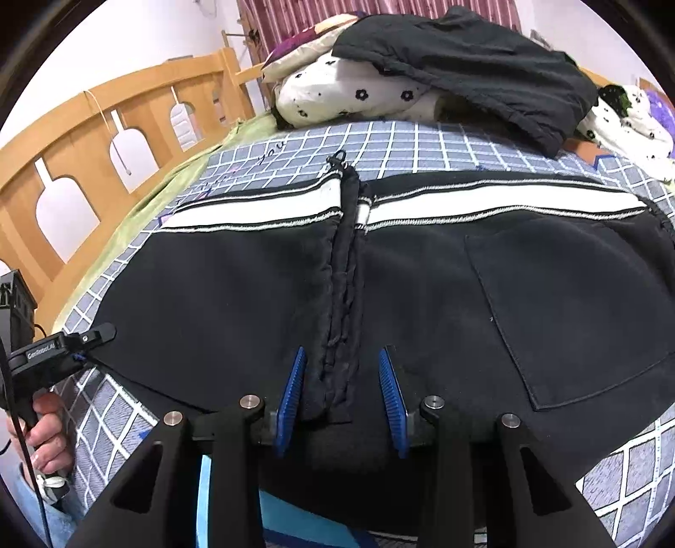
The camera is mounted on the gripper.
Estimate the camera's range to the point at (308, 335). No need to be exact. 15 cm
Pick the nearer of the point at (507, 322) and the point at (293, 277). the point at (507, 322)
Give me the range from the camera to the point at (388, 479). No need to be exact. 9 cm
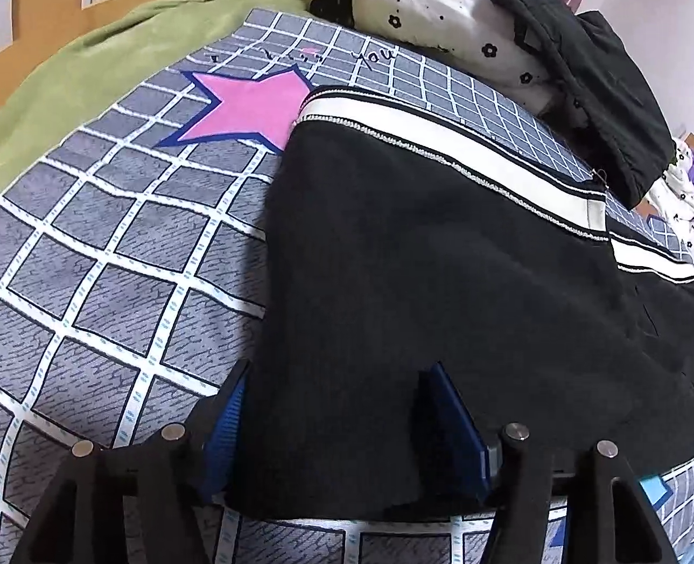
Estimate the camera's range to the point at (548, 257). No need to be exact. 19 cm
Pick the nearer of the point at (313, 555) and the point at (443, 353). the point at (313, 555)
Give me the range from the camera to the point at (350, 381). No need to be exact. 11 cm
